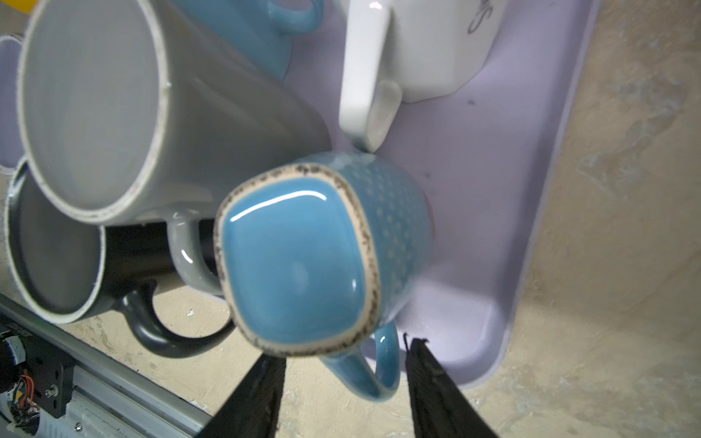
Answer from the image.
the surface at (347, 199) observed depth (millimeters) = 62
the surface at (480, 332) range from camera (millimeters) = 149
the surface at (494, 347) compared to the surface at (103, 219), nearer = surface at (103, 219)
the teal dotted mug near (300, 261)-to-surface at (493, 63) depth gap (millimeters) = 72
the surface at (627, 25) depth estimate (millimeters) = 123
